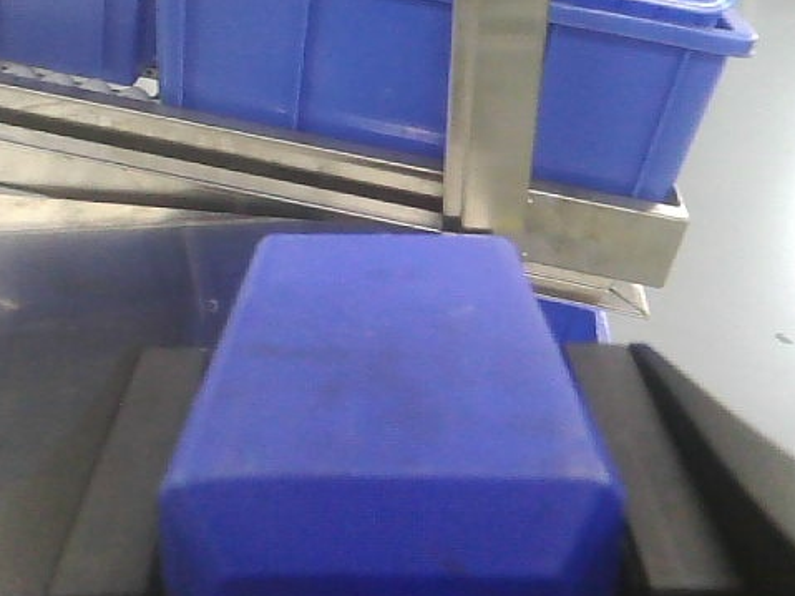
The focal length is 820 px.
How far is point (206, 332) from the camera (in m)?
0.520
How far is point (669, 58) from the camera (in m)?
0.622
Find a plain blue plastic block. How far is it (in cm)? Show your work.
Pixel: (390, 442)
Opposite edges: (188, 420), (588, 420)
Apparent size = 588 − 188 = 400 px
Physical size ≈ 4.0 cm
Depth = focal length × physical size / apparent size = 820 × 4.0 / 400 = 8.2 cm
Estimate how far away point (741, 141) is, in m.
2.472
